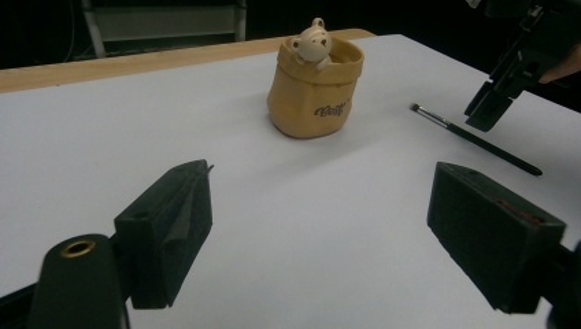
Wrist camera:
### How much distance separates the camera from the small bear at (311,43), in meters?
From the lens, the small bear at (311,43) is about 0.23 m away.

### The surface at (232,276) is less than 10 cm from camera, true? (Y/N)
N

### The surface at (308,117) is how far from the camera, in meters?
The surface at (308,117) sits 0.27 m from the camera.

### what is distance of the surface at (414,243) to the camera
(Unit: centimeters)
Along the camera's viewing axis, the surface at (414,243) is 22 cm out.

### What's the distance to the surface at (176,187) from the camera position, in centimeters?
The camera is separated from the surface at (176,187) by 8 cm.

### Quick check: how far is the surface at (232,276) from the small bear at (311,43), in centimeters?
The direct distance between the surface at (232,276) and the small bear at (311,43) works out to 18 cm.

